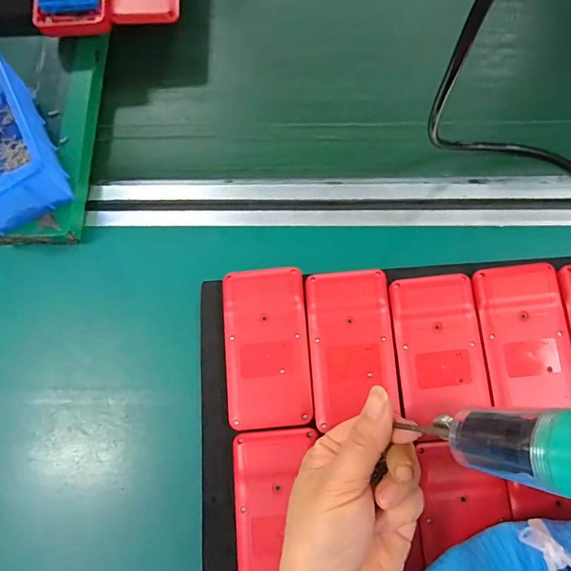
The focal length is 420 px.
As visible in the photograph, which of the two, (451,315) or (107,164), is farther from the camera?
(107,164)

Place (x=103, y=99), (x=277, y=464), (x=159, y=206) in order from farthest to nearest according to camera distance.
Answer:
(x=103, y=99), (x=159, y=206), (x=277, y=464)

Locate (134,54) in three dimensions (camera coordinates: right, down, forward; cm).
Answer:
(-14.1, -21.7, 45.4)

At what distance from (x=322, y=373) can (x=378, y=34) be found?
325 mm

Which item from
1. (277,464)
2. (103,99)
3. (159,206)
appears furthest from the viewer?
(103,99)

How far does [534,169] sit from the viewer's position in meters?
0.362

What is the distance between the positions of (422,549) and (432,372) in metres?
0.121

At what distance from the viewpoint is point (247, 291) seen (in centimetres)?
33.0

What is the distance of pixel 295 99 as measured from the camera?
0.430 meters

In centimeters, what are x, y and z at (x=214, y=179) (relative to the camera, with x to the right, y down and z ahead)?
(-6.2, -9.3, 40.6)

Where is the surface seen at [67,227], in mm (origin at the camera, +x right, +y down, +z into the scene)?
(-180, -45, 383)

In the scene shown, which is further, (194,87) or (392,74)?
(194,87)

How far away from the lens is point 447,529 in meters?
0.256

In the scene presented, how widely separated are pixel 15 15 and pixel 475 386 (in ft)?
1.756

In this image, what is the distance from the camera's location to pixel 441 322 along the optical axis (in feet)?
0.992

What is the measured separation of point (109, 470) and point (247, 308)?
167mm

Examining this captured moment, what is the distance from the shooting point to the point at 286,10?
461 millimetres

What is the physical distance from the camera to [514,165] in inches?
14.32

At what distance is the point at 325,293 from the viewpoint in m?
0.321

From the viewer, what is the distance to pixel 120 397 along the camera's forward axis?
349mm

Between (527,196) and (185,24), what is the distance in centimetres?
36.5

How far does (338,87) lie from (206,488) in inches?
14.66

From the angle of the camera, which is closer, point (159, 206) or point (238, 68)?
point (159, 206)
